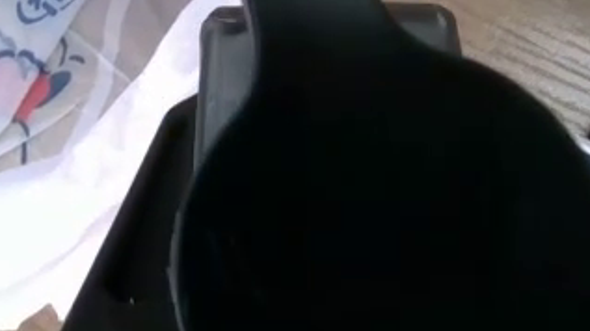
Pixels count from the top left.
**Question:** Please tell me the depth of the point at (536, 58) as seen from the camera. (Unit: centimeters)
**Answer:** 22.6

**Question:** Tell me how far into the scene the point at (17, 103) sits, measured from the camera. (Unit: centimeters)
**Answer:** 28.6

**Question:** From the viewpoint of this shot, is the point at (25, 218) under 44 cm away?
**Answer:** yes

